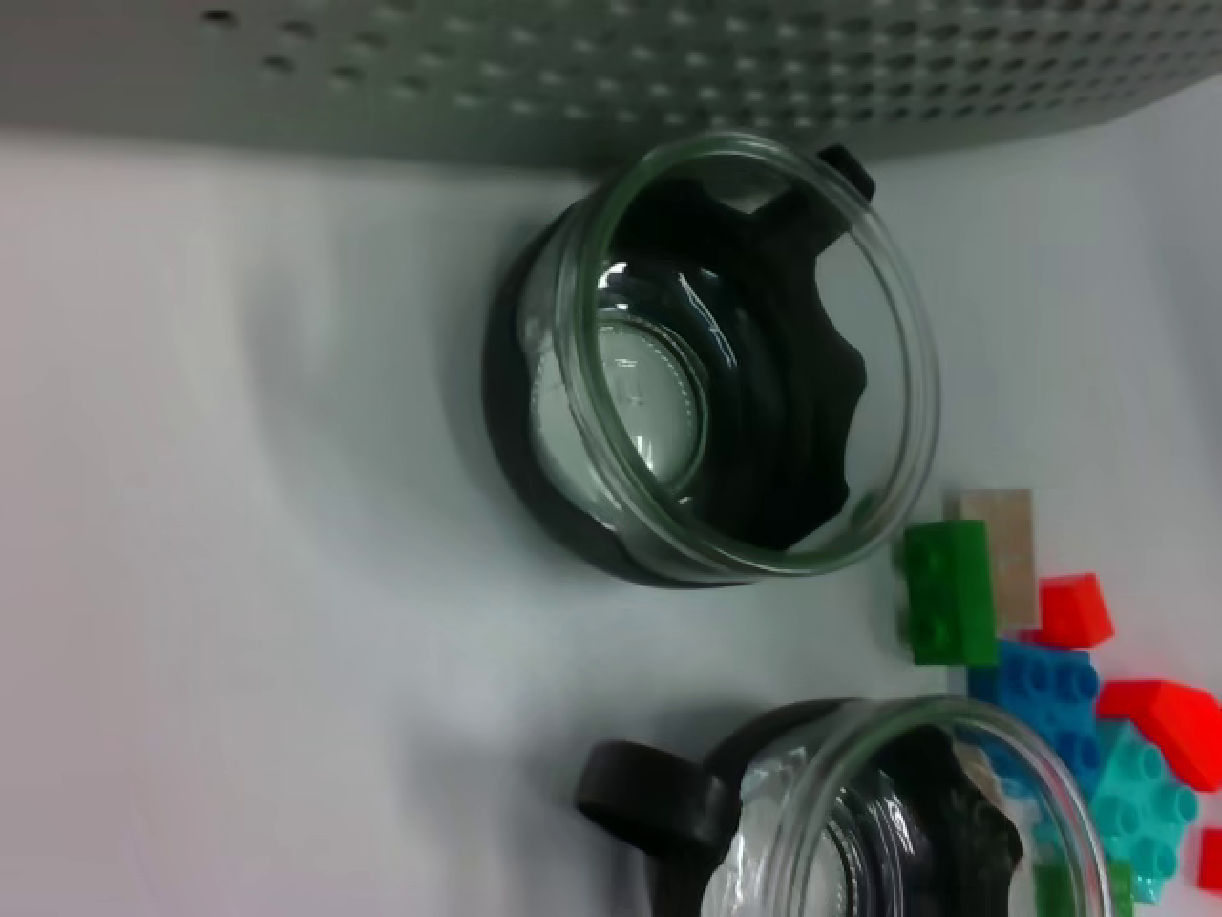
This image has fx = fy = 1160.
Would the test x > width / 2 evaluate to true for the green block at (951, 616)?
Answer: yes
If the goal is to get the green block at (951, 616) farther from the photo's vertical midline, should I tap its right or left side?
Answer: left
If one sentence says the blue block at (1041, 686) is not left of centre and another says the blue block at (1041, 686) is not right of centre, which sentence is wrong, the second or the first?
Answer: the second
